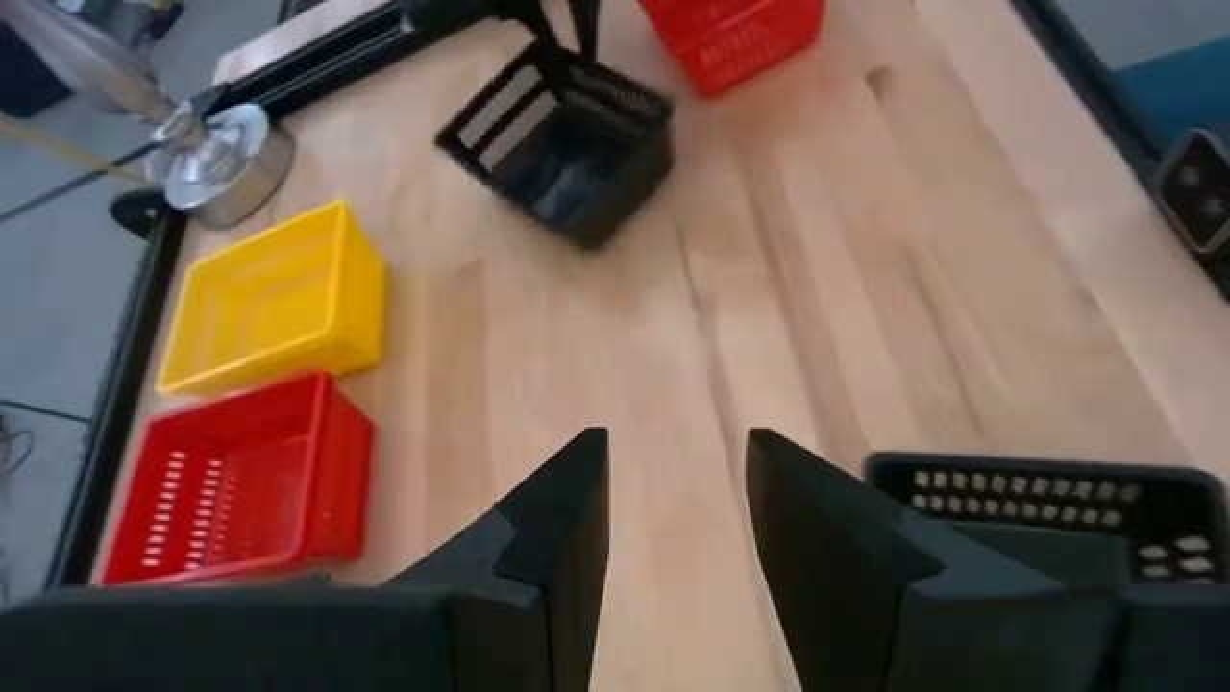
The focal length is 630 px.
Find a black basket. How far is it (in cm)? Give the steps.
Position in the image: (558, 135)
Opposite edges: (517, 205), (610, 70)
Apparent size = sqrt((610 - 517)^2 + (205 - 70)^2) = 164 px
Physical size: about 11.1 cm
Distance from the camera = focal length * physical size / apparent size = 630 * 11.1 / 164 = 42.6 cm
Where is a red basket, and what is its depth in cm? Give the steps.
Position in the image: (245, 506)
Opposite edges: (131, 489), (370, 465)
Apparent size = sqrt((370 - 131)^2 + (489 - 465)^2) = 240 px
Physical size: about 15.3 cm
Distance from the camera = focal length * physical size / apparent size = 630 * 15.3 / 240 = 40.2 cm
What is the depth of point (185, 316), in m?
0.45
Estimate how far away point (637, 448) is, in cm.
34.2
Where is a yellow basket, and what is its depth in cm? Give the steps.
Position in the image: (279, 310)
Opposite edges: (175, 313), (384, 280)
Apparent size = sqrt((384 - 175)^2 + (313 - 280)^2) = 212 px
Physical size: about 15.4 cm
Distance from the camera = focal length * physical size / apparent size = 630 * 15.4 / 212 = 45.8 cm
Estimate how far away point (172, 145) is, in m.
0.56
